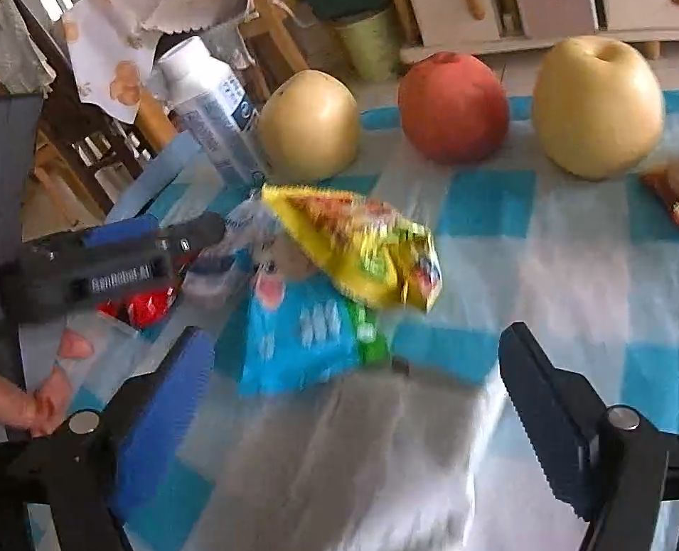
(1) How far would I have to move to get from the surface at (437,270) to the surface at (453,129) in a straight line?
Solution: Around 9.6 cm.
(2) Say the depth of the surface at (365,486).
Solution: Around 14.5 cm.
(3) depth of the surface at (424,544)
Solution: Around 13.1 cm.
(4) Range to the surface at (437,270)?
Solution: Around 21.2 cm.
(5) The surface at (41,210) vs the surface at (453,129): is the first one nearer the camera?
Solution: No.
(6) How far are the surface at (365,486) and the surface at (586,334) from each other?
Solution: Around 11.3 cm.
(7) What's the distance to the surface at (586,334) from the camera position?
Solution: Around 17.0 cm.
